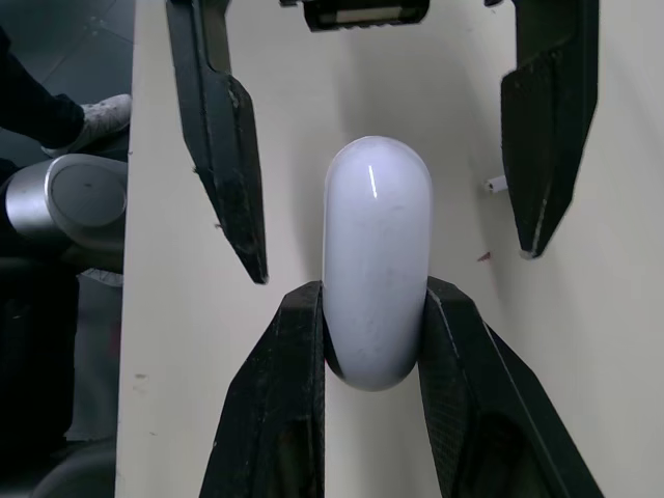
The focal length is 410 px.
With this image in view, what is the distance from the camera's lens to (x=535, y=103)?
0.319 feet

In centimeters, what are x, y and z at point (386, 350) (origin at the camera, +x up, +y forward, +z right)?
(-1.9, 7.7, 1.0)

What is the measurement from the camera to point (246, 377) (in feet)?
0.216

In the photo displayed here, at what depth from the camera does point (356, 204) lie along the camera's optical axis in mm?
75

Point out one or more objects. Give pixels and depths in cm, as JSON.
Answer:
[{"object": "white earbud case", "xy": [377, 260], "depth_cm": 7.3}]

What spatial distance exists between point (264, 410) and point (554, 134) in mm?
87

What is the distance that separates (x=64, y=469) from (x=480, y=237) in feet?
1.017

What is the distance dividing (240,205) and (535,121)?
0.075m

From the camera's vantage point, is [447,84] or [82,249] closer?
[447,84]

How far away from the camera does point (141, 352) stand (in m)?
0.179

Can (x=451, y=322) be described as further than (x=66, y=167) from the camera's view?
No

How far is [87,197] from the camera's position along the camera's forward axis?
1.063 ft

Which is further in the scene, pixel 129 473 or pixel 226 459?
pixel 129 473

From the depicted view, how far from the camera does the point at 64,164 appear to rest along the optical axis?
1.037 feet

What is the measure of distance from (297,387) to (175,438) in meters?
0.134

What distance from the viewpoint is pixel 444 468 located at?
70mm

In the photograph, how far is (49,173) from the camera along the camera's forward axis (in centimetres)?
30.3

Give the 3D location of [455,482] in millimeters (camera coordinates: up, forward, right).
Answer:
(-38, 65, 20)
